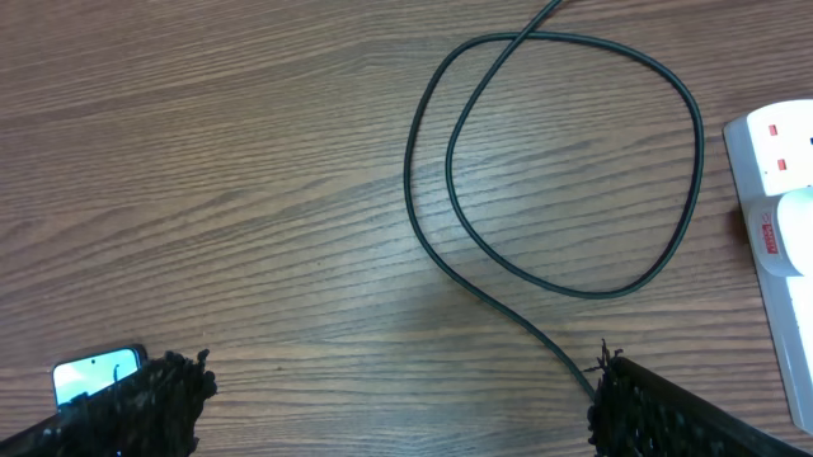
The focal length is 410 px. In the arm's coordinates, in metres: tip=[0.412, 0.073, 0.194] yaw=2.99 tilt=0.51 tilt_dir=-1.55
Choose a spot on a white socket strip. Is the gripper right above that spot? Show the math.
White socket strip: at (778, 191)
Spot straight below the gripper: (431, 296)
Offset right in the image ≈ 0.210 m
Offset up in the image ≈ 0.068 m
Image right, in the arm's axes = (cos(yaw), sin(yaw)) = (cos(2.99), sin(2.99)) = (-0.989, 0.151)
Image up, in the arm's axes = (-sin(yaw), cos(yaw)) = (-0.151, -0.989)
Move = offset right × image right + offset up × image up = 0.210 × (-0.989, 0.151) + 0.068 × (-0.151, -0.989) = (-0.218, -0.036) m
New position = tip + move = (0.412, 0.073) + (-0.218, -0.036) = (0.194, 0.037) m
Distance to move = √((-0.218)² + (-0.036)²) = 0.221 m
Lined up (within 0.02 m)? 0.221 ≥ 0.02, so no
